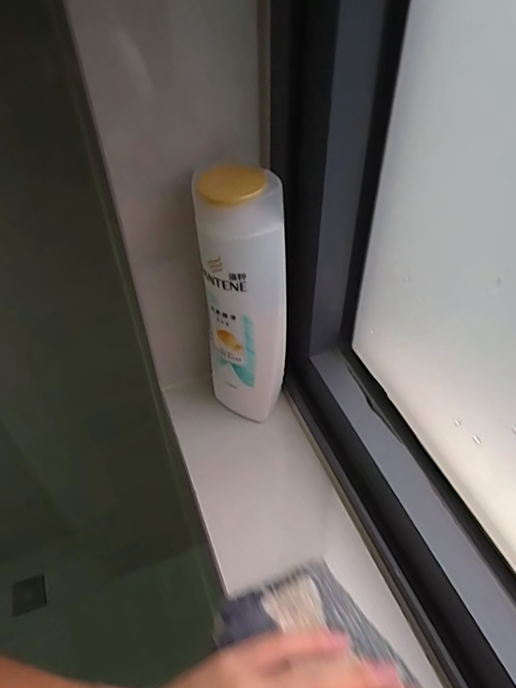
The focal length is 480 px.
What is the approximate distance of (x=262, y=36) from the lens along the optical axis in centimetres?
28.6

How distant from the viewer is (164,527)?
158.4 cm

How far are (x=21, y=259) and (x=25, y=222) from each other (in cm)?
11.3

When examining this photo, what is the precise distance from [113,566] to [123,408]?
0.746 meters

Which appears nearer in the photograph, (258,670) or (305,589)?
(258,670)

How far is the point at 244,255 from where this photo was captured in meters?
0.300

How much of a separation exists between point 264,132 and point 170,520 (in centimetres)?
147.7

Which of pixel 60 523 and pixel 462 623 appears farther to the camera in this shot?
pixel 60 523

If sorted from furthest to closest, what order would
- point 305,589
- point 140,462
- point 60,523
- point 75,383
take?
point 60,523, point 140,462, point 75,383, point 305,589

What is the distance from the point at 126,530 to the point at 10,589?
40.2 centimetres

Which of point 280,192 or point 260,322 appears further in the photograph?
point 260,322

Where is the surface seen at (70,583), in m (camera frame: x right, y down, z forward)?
(-0.617, 0.791, 1.579)

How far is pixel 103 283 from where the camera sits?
815 millimetres

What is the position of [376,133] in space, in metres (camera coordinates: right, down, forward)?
(0.069, -0.121, 0.277)

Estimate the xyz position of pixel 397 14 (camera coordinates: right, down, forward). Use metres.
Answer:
(0.069, -0.162, 0.235)

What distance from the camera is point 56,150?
18.07 inches

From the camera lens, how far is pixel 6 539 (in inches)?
57.10

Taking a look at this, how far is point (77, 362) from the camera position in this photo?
100.8 cm

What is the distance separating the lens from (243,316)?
338 mm

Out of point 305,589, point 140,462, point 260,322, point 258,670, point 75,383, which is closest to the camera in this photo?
point 258,670

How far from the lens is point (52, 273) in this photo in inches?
29.85

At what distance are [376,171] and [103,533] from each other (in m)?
1.581

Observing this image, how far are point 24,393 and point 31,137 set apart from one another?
0.732m
